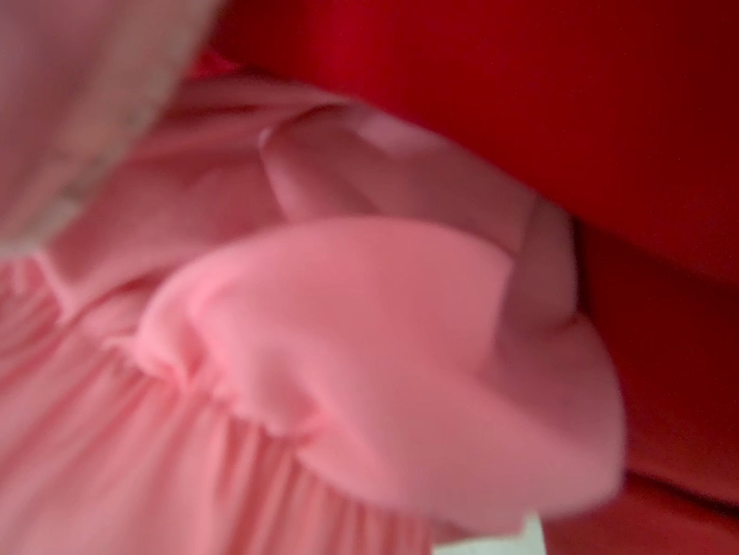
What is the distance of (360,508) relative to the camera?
6.5cm

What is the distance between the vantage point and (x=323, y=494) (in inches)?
2.48

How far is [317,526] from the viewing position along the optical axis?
61 mm

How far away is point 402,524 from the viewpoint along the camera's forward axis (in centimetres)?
6.0

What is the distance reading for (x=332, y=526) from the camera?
0.06 meters
